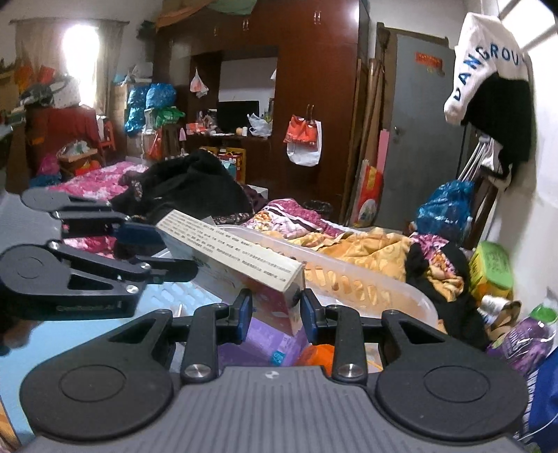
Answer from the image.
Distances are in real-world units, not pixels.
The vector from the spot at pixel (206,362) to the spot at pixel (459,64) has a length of 1.2 m.
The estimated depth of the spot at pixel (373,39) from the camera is 2.0 m.
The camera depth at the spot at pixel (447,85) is 1.7 m.
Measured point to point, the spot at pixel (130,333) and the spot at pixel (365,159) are 2.5 m apart.
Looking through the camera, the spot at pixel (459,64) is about 0.7 m away.
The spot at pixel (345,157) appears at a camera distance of 2.2 m.
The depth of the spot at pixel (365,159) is 2.3 m.
